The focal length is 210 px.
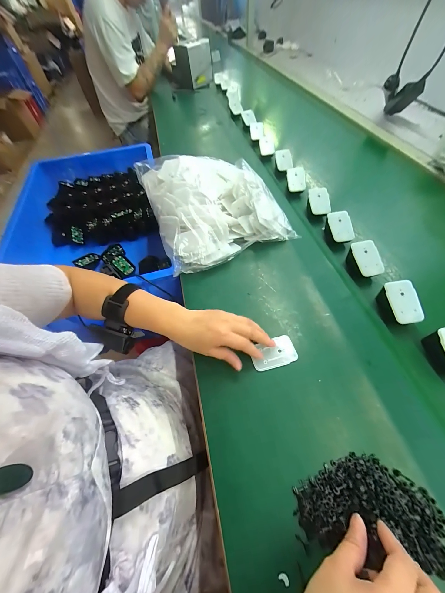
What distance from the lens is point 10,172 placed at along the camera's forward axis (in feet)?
5.556

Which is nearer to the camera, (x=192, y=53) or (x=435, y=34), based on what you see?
(x=435, y=34)

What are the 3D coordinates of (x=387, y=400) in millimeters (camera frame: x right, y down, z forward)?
(256, 163, 333)

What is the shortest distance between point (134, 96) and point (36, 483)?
128.1 centimetres

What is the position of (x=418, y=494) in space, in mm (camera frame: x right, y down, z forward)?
(220, 223, 238)

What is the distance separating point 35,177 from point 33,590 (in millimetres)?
901

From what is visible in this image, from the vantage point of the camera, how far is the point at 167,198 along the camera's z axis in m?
0.460

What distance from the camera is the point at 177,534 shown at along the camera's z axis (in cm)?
28.2

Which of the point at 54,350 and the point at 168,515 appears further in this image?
the point at 168,515

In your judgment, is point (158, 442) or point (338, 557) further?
point (158, 442)

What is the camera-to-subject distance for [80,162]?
72.7 centimetres

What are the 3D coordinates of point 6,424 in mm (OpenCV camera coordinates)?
(-157, 94, 152)

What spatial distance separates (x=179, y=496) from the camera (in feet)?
0.946

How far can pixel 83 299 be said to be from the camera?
1.085ft

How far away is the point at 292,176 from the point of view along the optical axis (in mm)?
535

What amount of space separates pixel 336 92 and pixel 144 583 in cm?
140.9

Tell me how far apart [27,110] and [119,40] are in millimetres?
1831

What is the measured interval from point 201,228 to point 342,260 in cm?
29.4

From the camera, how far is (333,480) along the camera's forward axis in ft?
0.819

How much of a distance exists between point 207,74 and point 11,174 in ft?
5.793

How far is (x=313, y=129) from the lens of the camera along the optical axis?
0.902 m

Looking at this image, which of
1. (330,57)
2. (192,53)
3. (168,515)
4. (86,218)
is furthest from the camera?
(330,57)

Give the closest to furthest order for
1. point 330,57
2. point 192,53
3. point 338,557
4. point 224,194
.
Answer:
point 338,557 < point 224,194 < point 192,53 < point 330,57
